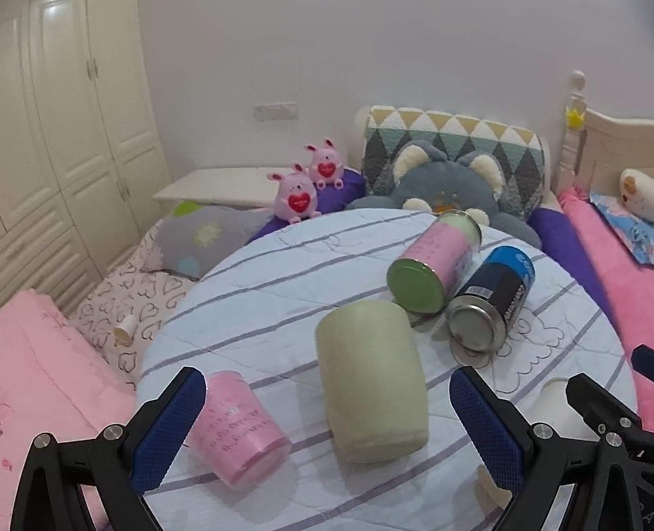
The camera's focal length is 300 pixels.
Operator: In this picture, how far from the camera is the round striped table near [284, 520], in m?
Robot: about 0.144 m
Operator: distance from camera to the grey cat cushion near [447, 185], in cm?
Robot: about 82.1 cm
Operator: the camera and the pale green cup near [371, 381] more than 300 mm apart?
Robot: no
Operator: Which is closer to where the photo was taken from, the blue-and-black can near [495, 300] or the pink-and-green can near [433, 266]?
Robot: the blue-and-black can
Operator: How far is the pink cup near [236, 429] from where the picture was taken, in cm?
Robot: about 15.6 cm
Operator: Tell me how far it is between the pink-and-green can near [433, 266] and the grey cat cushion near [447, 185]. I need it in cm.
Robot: about 66.6 cm
